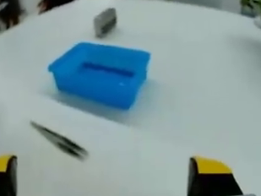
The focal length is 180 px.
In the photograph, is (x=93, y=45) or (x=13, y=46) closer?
(x=93, y=45)

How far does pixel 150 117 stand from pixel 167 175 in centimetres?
10.3

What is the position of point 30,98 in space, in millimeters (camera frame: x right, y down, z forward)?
(-197, 6, 315)

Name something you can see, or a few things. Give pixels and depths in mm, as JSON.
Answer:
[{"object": "tweezers", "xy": [58, 140], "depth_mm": 249}, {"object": "blue container", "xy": [101, 74], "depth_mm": 378}]

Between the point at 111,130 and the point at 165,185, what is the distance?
0.381 feet

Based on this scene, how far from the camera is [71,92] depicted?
1.067ft

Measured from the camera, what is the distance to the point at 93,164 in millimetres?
225

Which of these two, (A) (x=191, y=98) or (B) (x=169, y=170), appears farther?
(A) (x=191, y=98)

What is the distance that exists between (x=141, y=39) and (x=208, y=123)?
0.34m

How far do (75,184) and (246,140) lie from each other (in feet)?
0.86

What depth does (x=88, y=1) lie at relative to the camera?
0.99 m

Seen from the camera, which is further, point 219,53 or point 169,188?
point 219,53

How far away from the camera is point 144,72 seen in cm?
31.8

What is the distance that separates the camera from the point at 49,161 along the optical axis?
0.22 m

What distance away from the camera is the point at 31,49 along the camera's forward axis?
481 mm

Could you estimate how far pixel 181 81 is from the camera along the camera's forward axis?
1.194ft

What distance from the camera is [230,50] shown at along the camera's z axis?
0.48 m

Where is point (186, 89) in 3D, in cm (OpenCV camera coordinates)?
(11.2, -1.3, 34.2)
